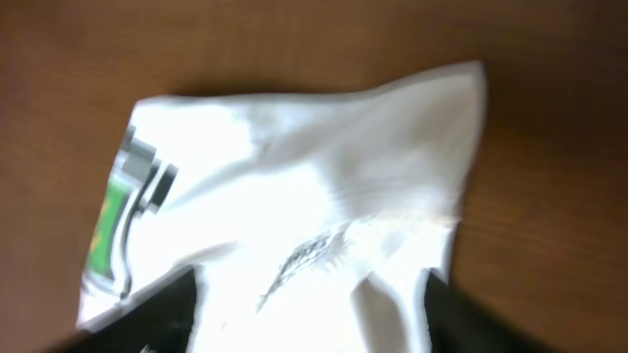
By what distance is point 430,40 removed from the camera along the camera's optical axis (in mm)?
201

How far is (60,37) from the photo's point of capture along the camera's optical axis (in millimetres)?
280

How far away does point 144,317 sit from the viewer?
6.4cm

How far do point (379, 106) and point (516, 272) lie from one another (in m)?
0.129

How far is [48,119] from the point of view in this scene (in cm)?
28.2

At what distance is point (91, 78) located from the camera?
0.887 ft

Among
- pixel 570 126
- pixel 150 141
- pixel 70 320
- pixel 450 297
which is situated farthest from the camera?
pixel 70 320

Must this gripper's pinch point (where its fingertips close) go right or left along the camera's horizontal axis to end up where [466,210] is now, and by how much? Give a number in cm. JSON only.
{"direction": "right", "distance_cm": 9.5}

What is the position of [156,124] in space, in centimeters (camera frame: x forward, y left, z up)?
(23.4, 11.4, 3.8)

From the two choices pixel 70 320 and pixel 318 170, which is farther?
pixel 70 320

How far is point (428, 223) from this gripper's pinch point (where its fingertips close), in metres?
0.126

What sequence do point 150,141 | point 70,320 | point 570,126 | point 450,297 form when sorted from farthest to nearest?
point 70,320, point 150,141, point 570,126, point 450,297

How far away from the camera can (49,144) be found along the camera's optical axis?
0.923ft

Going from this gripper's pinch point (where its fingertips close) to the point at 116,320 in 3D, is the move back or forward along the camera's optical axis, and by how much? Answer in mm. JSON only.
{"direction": "back", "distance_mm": 33}

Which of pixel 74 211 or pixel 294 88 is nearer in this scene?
pixel 294 88

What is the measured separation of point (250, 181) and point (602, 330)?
22.2 cm

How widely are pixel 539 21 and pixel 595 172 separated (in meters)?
0.093

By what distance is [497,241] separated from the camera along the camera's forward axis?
189 mm

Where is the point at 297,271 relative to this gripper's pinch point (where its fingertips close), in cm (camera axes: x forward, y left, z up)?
(11.8, 0.9, -2.9)

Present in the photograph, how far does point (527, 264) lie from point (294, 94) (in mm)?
180

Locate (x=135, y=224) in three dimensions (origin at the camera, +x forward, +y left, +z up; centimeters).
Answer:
(24.0, 13.3, -3.7)

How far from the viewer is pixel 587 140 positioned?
0.587ft

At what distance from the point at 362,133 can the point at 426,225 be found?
0.229 ft

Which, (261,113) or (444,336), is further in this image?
(261,113)

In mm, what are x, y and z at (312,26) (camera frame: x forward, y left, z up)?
(221, -1, 103)

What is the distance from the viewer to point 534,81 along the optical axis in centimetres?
18.6

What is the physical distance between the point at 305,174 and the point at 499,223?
121 millimetres
